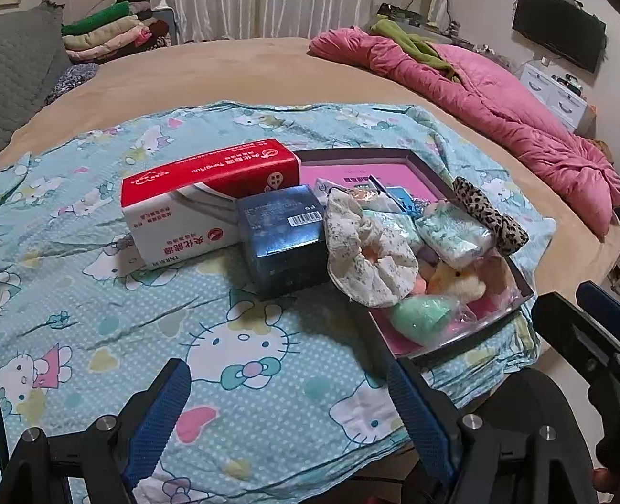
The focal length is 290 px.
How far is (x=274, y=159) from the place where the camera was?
278 mm

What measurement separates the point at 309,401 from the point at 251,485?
0.084 meters

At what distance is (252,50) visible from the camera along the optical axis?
1.088 metres

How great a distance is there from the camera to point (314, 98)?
0.657 metres

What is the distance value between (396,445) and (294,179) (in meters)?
0.270

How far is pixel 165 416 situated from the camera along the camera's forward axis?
0.079 metres

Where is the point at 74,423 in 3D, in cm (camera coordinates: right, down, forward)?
(-19.3, 13.6, 15.1)

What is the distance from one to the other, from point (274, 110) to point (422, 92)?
1.865 feet

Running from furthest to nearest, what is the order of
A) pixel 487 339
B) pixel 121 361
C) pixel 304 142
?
pixel 304 142 > pixel 487 339 > pixel 121 361

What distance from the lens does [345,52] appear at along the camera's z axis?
3.151ft

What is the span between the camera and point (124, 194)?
0.769 ft

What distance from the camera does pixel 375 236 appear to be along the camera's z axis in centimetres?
25.3

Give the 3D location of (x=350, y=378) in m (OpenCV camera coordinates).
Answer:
(0.034, 0.103, 0.224)

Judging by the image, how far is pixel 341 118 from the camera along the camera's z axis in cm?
58.2

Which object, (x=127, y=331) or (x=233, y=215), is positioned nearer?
(x=127, y=331)

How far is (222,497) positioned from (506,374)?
0.310m

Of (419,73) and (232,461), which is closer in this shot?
(232,461)

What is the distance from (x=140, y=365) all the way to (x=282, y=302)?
0.146 m

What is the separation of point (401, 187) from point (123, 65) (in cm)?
141.2

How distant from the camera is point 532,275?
0.323m

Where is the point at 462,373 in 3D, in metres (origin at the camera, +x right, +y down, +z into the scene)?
(0.145, 0.109, 0.232)

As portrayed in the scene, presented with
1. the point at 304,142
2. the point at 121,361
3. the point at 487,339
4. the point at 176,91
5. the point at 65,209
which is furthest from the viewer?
the point at 176,91

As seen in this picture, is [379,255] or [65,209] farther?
[65,209]
